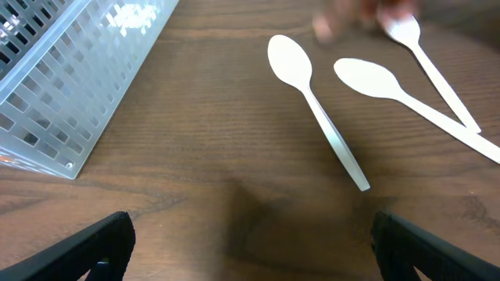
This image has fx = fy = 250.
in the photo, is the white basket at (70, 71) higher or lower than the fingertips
higher
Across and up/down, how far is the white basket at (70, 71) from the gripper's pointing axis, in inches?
5.3 in to the left; 1.5 in up
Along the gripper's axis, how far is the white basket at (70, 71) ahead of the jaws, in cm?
around 12.1 cm
